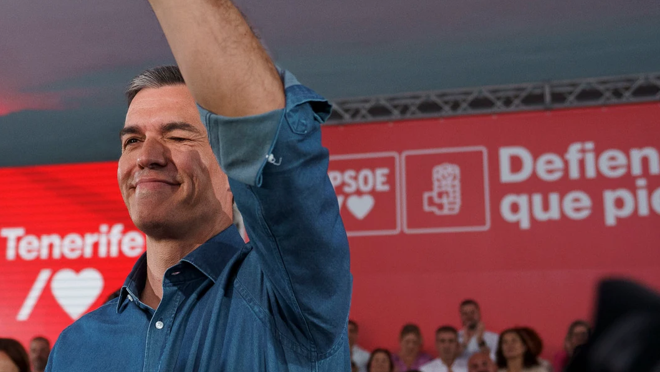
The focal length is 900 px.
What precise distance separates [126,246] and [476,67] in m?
3.56

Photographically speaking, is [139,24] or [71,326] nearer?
[71,326]

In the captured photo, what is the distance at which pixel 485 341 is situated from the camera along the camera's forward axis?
6378mm

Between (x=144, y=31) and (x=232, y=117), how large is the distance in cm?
649

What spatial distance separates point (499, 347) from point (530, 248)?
0.92m

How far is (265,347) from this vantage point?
1190 millimetres

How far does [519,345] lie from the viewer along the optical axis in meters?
5.79

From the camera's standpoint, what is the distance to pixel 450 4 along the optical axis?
6.63 m

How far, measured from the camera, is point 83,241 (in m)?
8.41

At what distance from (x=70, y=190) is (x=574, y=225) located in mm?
4700

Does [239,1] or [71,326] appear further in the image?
[71,326]

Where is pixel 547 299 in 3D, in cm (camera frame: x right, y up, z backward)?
(151, -79, -645)

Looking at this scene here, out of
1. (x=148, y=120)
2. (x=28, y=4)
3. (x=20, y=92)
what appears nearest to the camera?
(x=148, y=120)

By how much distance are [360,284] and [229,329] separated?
5549 millimetres

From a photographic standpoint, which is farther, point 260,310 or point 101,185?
point 101,185

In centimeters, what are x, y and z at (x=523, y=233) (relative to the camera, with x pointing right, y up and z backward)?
(137, -34, -654)

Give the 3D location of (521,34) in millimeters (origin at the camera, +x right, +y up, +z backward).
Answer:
(1462, 1167, -7061)

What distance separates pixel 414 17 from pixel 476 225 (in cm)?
162

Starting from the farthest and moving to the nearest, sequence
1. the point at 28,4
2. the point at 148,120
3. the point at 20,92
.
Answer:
the point at 20,92 → the point at 28,4 → the point at 148,120

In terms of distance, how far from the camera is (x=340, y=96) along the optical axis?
28.0 ft

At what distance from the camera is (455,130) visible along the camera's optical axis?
679cm

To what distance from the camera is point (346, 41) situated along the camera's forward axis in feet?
23.7

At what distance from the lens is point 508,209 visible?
6.60 metres
